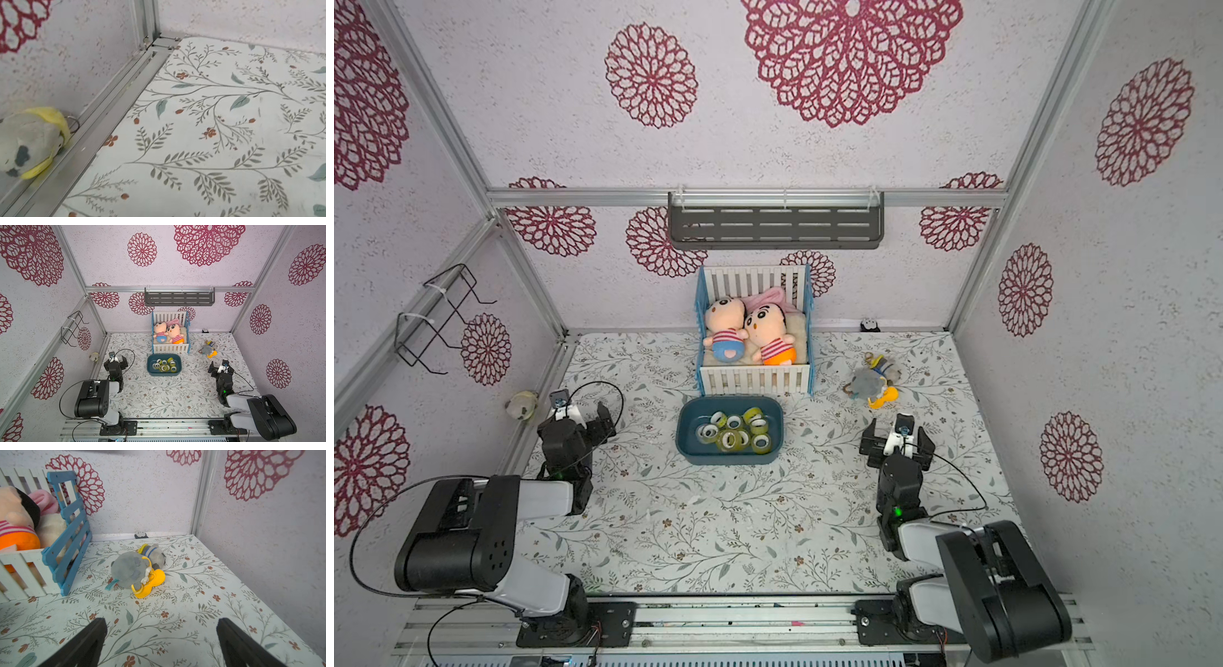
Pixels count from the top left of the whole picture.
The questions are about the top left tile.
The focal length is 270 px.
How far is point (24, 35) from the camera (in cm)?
28.6
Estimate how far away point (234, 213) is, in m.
0.22
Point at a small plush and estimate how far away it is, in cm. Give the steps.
Position in the image: (25, 142)
Endpoints: (17, 112), (42, 172)
Size in pixels = √((42 − 17)² + (172 − 112)²) = 65 px
Real size ≈ 6.1 cm
Depth = focal length × real size ÷ size in pixels = 270 × 6.1 ÷ 65 = 25.3 cm
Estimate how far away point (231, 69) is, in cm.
37.1
